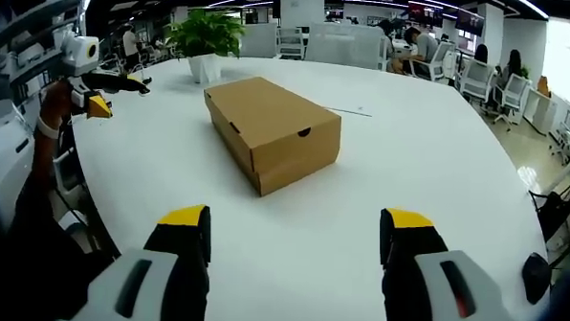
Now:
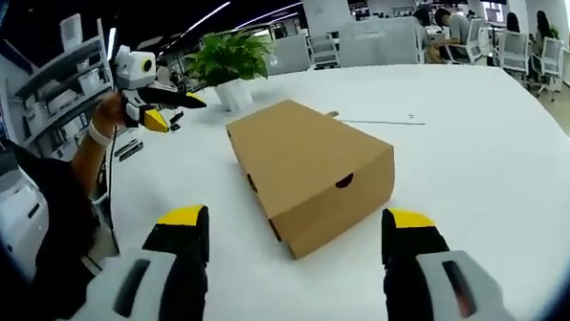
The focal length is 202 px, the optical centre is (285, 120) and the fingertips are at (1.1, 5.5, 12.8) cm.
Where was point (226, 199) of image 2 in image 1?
[197, 152]
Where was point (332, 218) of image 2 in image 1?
[292, 163]
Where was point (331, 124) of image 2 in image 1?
[294, 96]
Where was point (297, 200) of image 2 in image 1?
[271, 138]
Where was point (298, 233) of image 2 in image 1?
[267, 168]
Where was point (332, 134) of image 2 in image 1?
[294, 103]
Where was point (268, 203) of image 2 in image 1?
[248, 139]
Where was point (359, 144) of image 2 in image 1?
[315, 111]
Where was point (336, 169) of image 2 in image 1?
[298, 124]
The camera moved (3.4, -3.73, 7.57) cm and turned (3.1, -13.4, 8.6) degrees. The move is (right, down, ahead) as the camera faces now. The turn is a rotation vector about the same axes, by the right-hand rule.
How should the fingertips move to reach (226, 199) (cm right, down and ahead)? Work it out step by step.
In image 1: (197, 152)
Lens distortion: too large to triangulate
Estimated depth: about 33.6 cm
Right of the camera: about -10.9 cm
Down from the camera: about 14.5 cm
Offset = (right, down, depth) - fingertips = (-10.9, 14.5, 33.6) - (1.1, 5.5, 12.8) = (-12.0, 9.0, 20.8) cm
Between the fingers? no
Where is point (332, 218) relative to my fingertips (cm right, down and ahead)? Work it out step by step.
In image 1: (292, 163)
Lens distortion: too large to triangulate
Estimated depth: about 19.7 cm
Right of the camera: about 5.1 cm
Down from the camera: about 10.7 cm
Offset = (right, down, depth) - fingertips = (5.1, 10.7, 19.7) - (1.1, 5.5, 12.8) = (4.0, 5.2, 6.9) cm
Between the fingers? no
